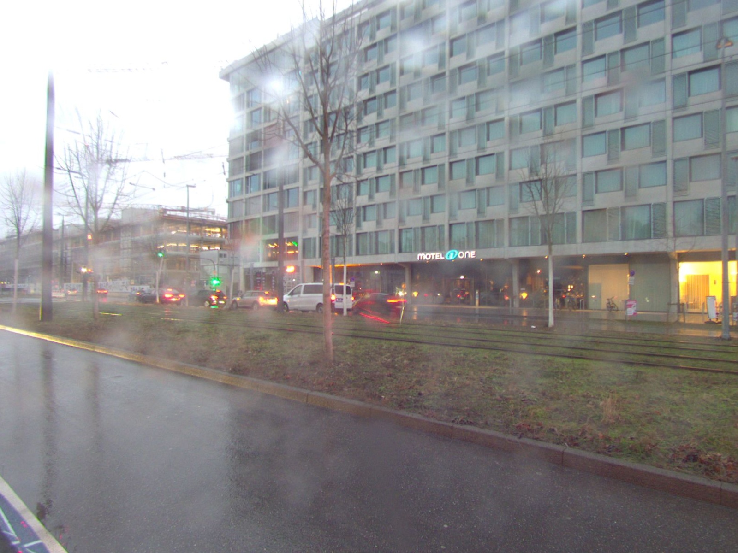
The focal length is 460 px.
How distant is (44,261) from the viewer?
17195 millimetres

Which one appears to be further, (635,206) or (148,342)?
(635,206)

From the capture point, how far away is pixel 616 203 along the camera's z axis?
33.6 metres

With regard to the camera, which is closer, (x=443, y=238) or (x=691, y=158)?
(x=691, y=158)

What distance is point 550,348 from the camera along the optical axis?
31.9ft

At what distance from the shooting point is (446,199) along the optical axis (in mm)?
42606

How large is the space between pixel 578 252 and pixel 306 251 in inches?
1228

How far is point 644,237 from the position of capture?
32691 millimetres

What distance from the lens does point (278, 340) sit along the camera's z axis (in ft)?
37.1

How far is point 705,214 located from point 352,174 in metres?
31.6

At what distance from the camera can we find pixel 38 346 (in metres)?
11.2

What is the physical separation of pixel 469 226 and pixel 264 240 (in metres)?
32.4

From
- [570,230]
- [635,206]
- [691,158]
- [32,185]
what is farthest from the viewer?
[570,230]

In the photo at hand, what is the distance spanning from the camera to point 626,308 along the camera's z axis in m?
27.7

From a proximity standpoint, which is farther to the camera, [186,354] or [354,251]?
[354,251]

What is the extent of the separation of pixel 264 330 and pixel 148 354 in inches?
220

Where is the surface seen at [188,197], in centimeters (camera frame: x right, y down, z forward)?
(-1316, -555, 3318)

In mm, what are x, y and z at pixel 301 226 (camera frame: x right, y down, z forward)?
(-8215, -5967, 55538)

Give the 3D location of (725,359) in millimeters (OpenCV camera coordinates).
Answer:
(6410, 1453, 8416)

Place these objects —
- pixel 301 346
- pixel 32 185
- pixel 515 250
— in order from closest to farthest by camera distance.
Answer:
pixel 301 346
pixel 32 185
pixel 515 250

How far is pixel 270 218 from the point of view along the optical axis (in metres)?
63.3

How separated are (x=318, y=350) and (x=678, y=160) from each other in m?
32.3

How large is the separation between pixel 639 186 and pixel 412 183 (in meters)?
19.5
